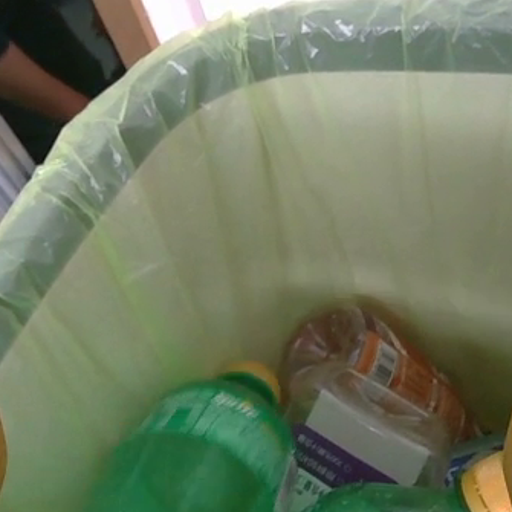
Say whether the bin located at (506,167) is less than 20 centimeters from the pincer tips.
yep

